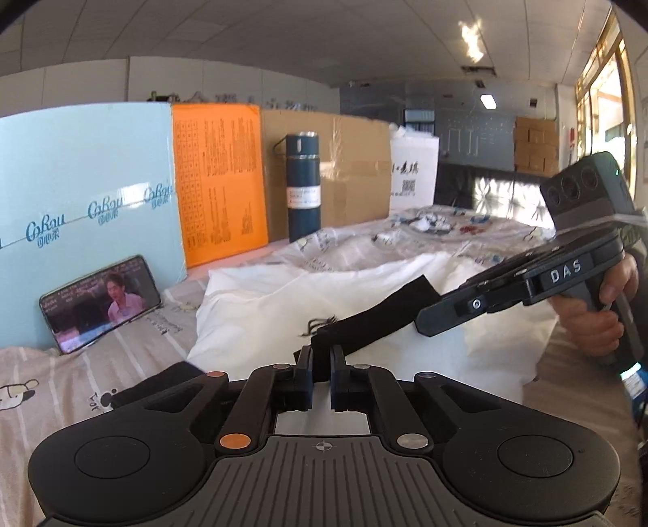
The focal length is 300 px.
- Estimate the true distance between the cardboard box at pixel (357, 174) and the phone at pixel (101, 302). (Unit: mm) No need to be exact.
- That's roughly 631 mm.
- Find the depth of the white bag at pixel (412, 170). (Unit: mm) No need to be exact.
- The camera is 902 mm from the white bag at pixel (412, 170).
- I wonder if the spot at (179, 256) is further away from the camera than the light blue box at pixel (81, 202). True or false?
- true
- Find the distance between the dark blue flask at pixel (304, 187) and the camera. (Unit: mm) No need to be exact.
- About 548 mm from the camera.
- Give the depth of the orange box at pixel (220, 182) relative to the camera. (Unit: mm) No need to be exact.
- Estimated at 496 mm.
